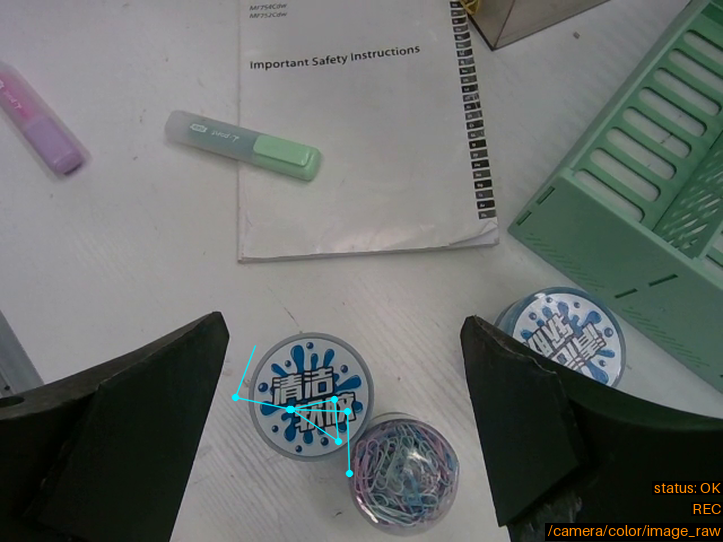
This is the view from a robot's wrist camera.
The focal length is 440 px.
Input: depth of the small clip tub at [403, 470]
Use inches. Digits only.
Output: 9.2
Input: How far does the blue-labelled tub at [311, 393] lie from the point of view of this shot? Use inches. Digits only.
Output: 8.8
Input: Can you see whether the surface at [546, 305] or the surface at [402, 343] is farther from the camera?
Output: surface at [402, 343]
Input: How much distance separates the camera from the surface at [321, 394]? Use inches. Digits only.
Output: 8.8
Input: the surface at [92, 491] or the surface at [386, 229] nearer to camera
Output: surface at [92, 491]
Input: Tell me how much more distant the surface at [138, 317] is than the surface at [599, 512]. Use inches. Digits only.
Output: 9.2
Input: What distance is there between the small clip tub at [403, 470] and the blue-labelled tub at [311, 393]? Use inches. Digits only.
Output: 2.6
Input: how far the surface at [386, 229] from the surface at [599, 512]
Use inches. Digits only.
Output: 10.0
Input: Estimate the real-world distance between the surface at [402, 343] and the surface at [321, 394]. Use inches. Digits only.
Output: 3.5
